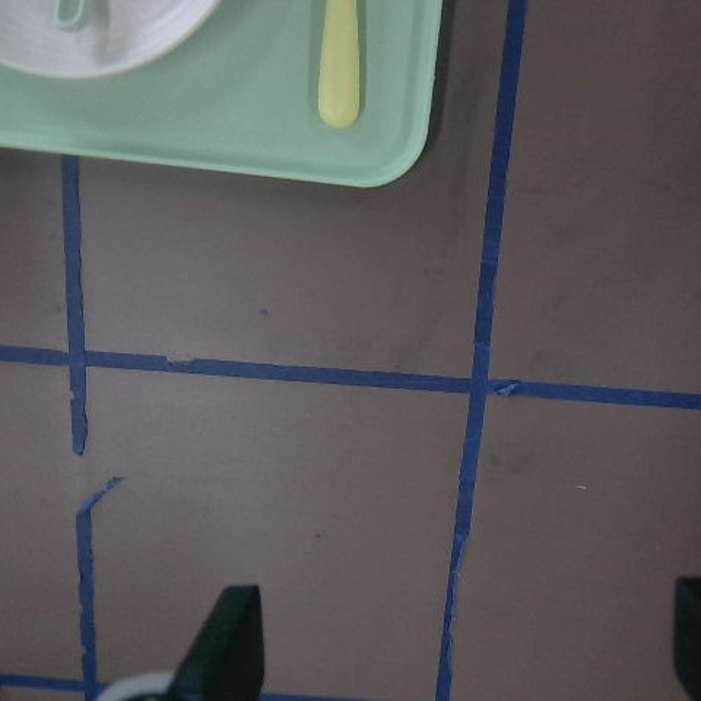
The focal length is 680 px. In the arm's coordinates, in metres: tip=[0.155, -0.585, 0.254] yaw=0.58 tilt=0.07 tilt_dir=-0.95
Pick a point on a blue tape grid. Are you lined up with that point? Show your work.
Blue tape grid: at (78, 358)
Going straight down, the gripper lands at: (435, 375)
Error right in the image: about -0.214 m
Error up in the image: about 0.017 m
Image right, in the arm's axes = (cos(yaw), sin(yaw)) = (cos(0.58), sin(0.58)) = (0.836, 0.548)
Image up, in the arm's axes = (-sin(yaw), cos(yaw)) = (-0.548, 0.836)
Move = error right * image right + error up * image up = -0.214 * (0.836, 0.548) + 0.017 * (-0.548, 0.836) = (-0.188, -0.103) m
Goal = tip + move = (0.155, -0.585) + (-0.188, -0.103) = (-0.033, -0.688) m
Length of the move = sqrt((-0.188)^2 + (-0.103)^2) = 0.214 m
Lined up (within 0.02 m)? 0.214 >= 0.02, so no
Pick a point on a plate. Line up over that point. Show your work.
Plate: at (16, 32)
Going straight down, the gripper lands at: (435, 375)
Error right in the image: about -0.214 m
Error up in the image: about 0.193 m
Image right, in the arm's axes = (cos(yaw), sin(yaw)) = (cos(0.58), sin(0.58)) = (0.836, 0.548)
Image up, in the arm's axes = (-sin(yaw), cos(yaw)) = (-0.548, 0.836)
Move = error right * image right + error up * image up = -0.214 * (0.836, 0.548) + 0.193 * (-0.548, 0.836) = (-0.285, 0.044) m
Goal = tip + move = (0.155, -0.585) + (-0.285, 0.044) = (-0.130, -0.541) m
Length of the move = sqrt((-0.285)^2 + 0.044^2) = 0.288 m
Already lined up (within 0.02 m)? 0.288 >= 0.02, so no
